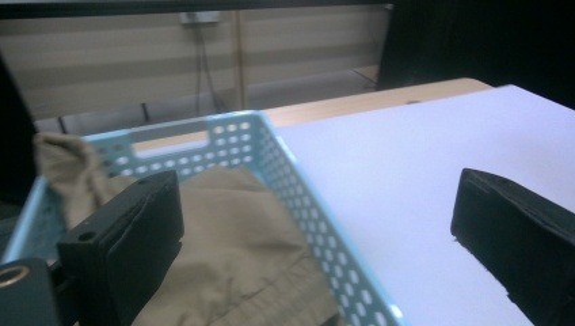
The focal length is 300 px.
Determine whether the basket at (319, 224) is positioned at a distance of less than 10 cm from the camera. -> No.
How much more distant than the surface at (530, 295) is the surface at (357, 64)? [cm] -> Measured from the camera, the surface at (357, 64) sits behind the surface at (530, 295) by 182 cm.
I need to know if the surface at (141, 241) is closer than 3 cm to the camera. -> No.
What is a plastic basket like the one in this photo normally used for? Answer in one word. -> Storage
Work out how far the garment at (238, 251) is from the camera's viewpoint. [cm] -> The depth of the garment at (238, 251) is 26 cm.
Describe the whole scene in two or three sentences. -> A light blue plastic basket with round holes holds some tan cloth, and it sits beside a white surface on a wooden table. Two dark gripper fingers reach in from the left and right edges of the view. Behind the table are a beige panelled background and dark areas at the sides.
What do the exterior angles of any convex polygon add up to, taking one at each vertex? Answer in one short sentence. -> They add up to 360 degrees.
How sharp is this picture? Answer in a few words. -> Somewhat blurry and soft overall
